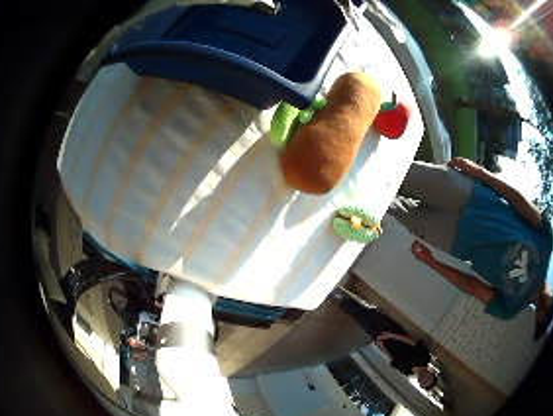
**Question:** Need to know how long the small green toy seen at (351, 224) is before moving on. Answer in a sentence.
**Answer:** The true length of the small green toy seen at (351, 224), not its pixel size, is 0.090 m.

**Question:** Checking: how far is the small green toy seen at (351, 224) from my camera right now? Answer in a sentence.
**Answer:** The distance from the camera to the small green toy seen at (351, 224) is 0.261 m.

